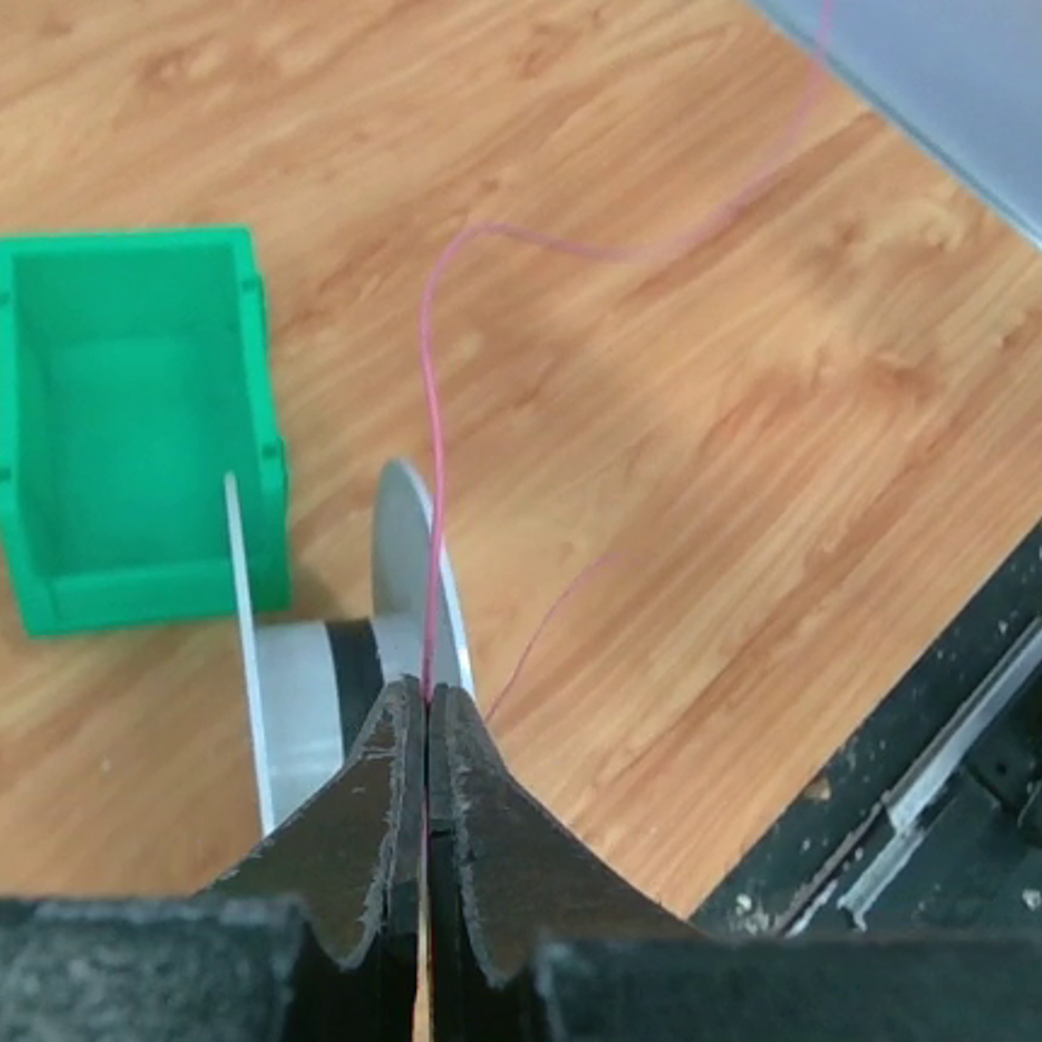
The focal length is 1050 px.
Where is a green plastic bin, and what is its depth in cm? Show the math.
Position in the image: (134, 388)
Edge pixels: (129, 233), (146, 623)
Size in the image = sqrt((146 - 129)**2 + (623 - 233)**2) = 390 px
Actual size ~ 18.4 cm
Distance from the camera = focal length * actual size / size in the image = 1050 * 18.4 / 390 = 49.5 cm
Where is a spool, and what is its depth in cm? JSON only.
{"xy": [321, 662], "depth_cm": 37.1}
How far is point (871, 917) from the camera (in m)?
0.505
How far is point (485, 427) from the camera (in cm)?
57.5
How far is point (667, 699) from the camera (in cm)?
53.4
